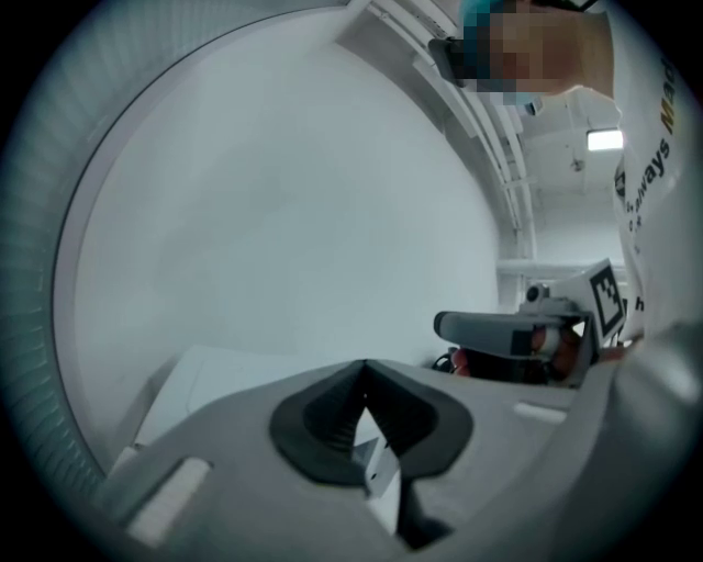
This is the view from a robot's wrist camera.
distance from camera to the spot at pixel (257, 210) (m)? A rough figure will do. 0.39 m.
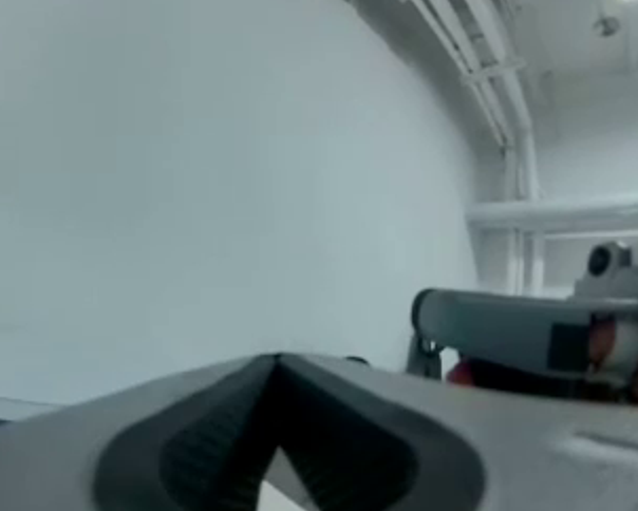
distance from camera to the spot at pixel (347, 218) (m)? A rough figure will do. 1.39 m.
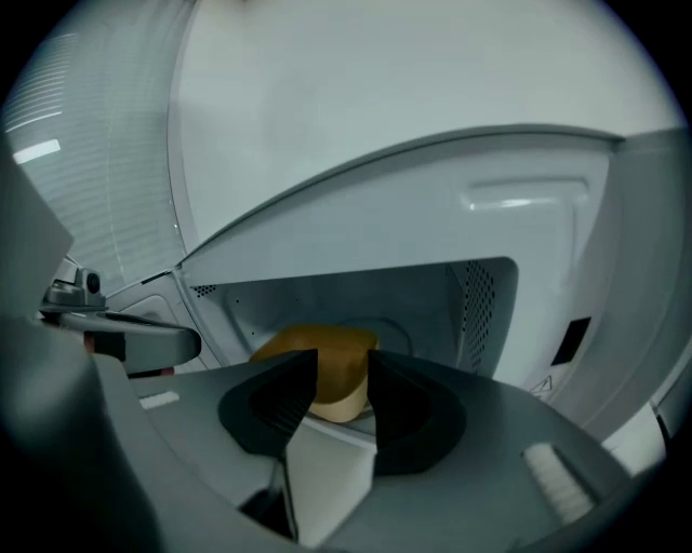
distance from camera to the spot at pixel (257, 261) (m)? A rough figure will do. 0.08 m.
